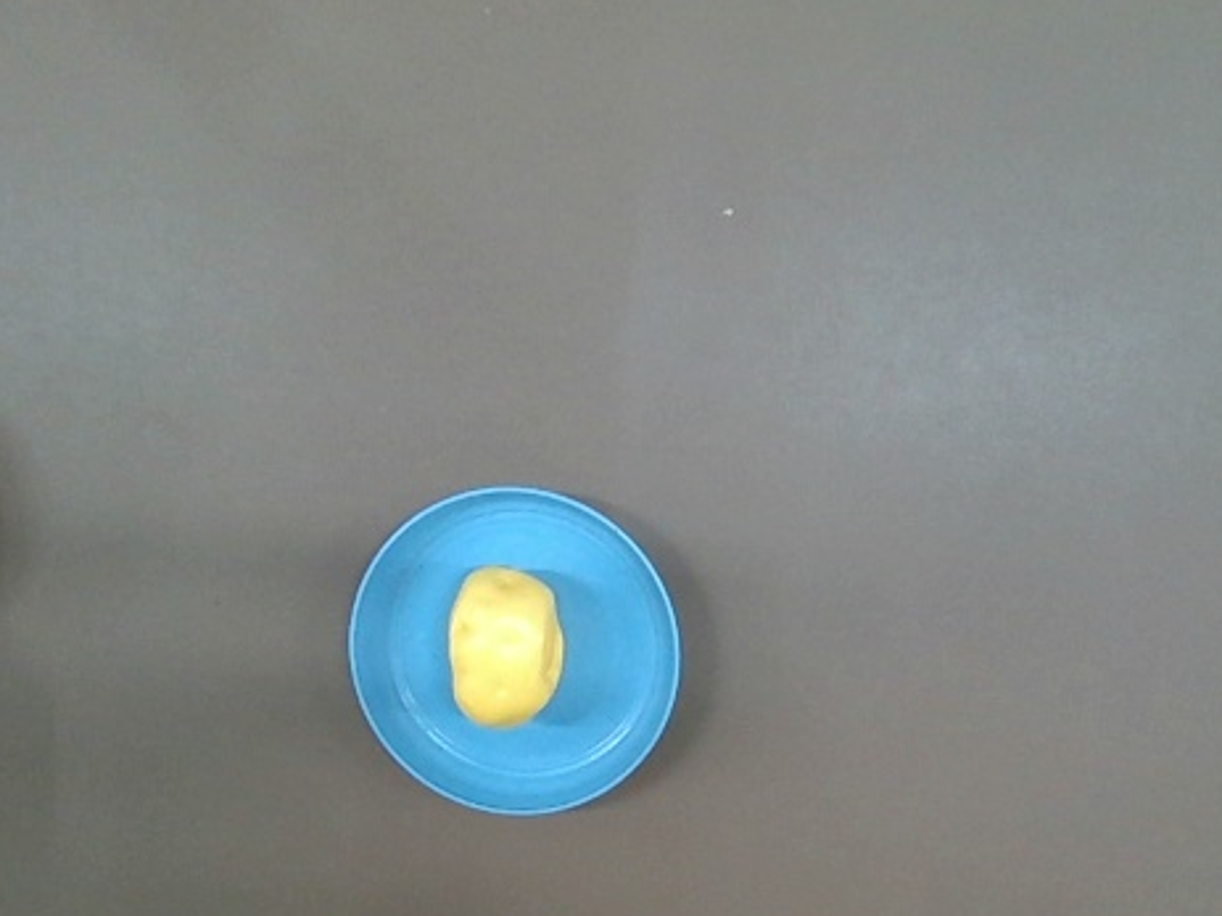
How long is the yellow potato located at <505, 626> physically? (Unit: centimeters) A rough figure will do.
Approximately 9 cm
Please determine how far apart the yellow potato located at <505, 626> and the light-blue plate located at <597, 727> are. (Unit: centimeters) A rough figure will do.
Approximately 10 cm
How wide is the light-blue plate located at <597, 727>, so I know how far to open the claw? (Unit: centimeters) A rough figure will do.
Approximately 20 cm
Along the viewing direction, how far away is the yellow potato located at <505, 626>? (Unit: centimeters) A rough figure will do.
Approximately 56 cm
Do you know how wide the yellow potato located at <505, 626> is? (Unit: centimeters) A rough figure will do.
Approximately 6 cm
